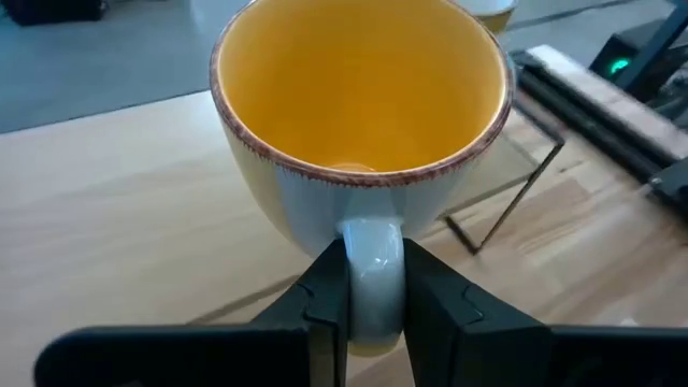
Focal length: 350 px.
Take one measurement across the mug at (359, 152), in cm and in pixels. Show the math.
True size ~ 7.2 cm
Endpoints: (211, 79), (448, 196)
Size in the image = sqrt((448 - 211)**2 + (196 - 79)**2) = 264 px
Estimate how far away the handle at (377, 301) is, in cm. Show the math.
True size ~ 3.3 cm
Endpoints: (369, 218), (382, 350)
Size in the image = sqrt((382 - 369)**2 + (350 - 218)**2) = 133 px
Distance from the camera = focal length * true size / size in the image = 350 * 3.3 / 133 = 8.7 cm
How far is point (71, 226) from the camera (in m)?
0.224
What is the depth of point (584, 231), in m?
0.448
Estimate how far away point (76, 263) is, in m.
0.210
